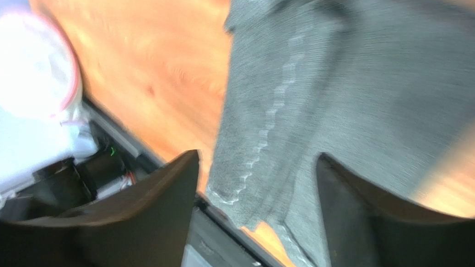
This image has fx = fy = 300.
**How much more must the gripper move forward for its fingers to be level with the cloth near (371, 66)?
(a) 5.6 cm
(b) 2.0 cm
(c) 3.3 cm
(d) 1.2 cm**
(a)

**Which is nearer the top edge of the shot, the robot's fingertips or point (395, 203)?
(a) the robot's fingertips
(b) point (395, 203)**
(a)

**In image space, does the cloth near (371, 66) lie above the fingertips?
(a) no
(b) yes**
(b)

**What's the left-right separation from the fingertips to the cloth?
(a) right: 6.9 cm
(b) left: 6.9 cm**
(a)

